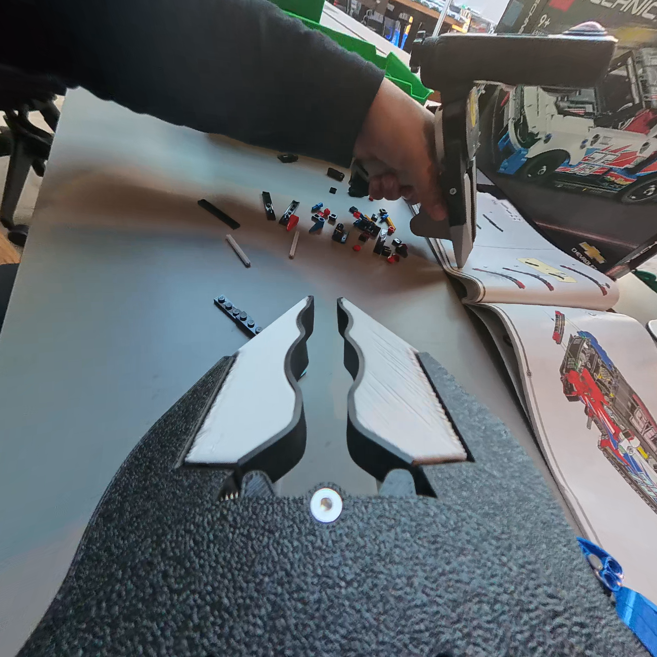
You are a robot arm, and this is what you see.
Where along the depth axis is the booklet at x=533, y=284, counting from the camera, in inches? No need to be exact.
~11 inches
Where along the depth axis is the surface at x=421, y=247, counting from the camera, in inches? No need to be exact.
~13 inches
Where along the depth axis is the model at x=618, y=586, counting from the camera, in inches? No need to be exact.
~5 inches
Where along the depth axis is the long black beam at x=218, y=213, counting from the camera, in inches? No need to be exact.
~10 inches
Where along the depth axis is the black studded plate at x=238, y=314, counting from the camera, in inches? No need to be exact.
~8 inches
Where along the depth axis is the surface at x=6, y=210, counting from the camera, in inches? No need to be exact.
~36 inches
